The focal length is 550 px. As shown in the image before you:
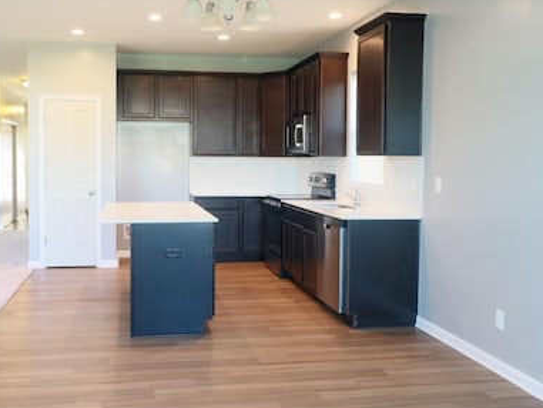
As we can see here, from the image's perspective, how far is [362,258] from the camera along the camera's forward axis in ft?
13.9

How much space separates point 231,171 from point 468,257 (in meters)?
4.04

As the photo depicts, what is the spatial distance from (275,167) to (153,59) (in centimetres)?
217

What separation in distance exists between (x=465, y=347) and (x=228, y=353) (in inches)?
62.1

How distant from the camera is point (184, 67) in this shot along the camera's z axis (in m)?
7.15

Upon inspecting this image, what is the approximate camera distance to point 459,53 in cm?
383

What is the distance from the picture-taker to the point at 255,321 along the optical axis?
14.4 feet

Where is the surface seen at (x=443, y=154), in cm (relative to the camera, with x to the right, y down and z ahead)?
(122, -35, 403)

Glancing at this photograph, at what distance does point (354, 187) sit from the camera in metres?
5.62

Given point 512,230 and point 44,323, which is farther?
point 44,323

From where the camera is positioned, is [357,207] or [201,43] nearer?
[357,207]

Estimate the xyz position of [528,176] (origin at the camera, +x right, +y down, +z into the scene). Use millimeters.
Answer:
(1431, -158, 3210)

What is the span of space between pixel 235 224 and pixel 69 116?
7.83ft

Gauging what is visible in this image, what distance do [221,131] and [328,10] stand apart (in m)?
2.43

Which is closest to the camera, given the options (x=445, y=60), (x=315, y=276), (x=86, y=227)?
(x=445, y=60)

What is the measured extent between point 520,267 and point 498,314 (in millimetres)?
377

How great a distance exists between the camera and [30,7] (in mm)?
4683

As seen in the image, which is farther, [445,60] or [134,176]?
[134,176]

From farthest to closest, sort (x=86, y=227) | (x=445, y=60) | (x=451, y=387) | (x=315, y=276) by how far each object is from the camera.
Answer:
(x=86, y=227) > (x=315, y=276) > (x=445, y=60) > (x=451, y=387)

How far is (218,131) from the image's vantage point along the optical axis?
700cm

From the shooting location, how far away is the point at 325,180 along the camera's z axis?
20.4 feet

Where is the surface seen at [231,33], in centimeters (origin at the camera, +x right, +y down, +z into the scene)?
(-44, -185, 590)

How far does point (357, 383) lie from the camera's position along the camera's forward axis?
127 inches
